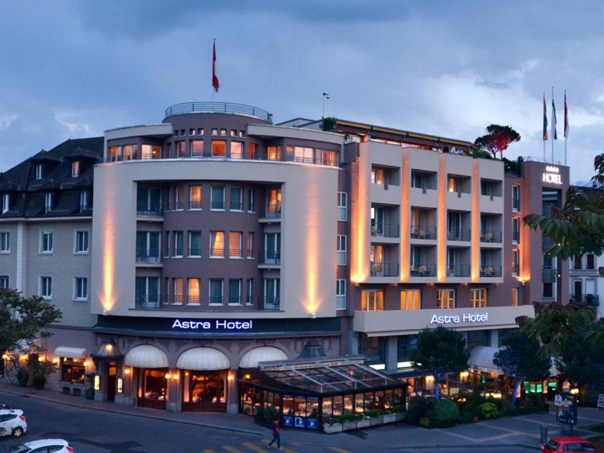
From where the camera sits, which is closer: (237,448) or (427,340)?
(237,448)

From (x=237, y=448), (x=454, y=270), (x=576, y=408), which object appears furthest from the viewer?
(x=454, y=270)

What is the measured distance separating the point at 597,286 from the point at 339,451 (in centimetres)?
3920

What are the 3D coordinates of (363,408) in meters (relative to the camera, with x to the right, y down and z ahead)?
(4.15, 12.19, 43.92)

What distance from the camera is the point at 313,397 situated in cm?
4197

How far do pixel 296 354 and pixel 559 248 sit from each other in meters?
39.7

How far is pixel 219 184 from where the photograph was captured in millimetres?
47171

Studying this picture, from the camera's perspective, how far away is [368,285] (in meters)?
50.5

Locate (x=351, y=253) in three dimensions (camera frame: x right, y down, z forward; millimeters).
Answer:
(3730, 2032, 49608)

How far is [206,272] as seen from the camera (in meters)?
46.5

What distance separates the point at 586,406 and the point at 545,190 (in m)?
20.5

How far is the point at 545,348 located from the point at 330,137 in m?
41.2

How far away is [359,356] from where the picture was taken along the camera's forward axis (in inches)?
1922

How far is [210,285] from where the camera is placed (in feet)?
153

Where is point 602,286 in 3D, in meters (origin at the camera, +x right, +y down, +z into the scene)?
(30.09, 6.01, 64.70)

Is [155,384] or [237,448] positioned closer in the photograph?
[237,448]

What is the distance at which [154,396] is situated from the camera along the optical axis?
158ft

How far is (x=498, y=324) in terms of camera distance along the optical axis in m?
55.3

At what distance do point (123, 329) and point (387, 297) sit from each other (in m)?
19.8

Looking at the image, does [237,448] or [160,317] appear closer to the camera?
[237,448]

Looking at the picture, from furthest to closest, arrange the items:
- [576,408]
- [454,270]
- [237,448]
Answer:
[454,270], [576,408], [237,448]

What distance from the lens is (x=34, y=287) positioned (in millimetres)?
56854

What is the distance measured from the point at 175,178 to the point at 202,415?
16508mm
